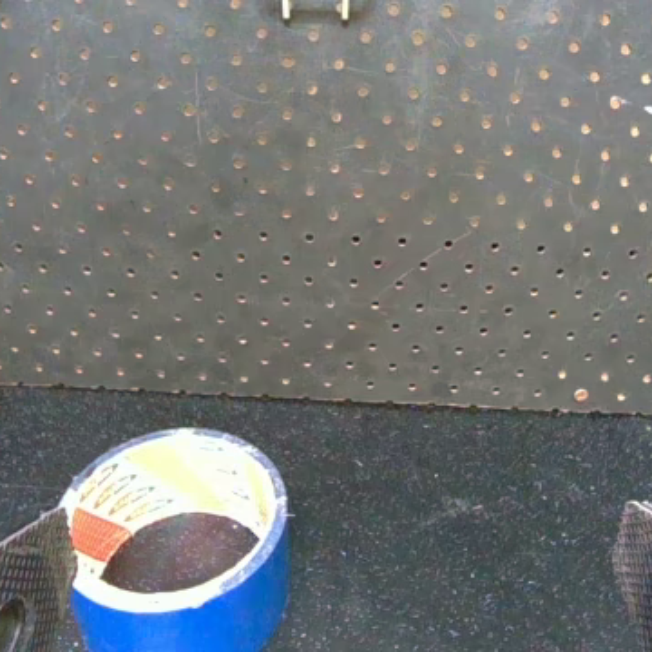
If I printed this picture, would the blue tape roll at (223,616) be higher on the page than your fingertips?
No.
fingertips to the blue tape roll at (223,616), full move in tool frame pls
4.4 centimeters left, 11.0 centimeters down, 5.9 centimeters forward.
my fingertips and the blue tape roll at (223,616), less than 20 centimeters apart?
Yes.
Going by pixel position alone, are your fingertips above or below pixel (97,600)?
Above.
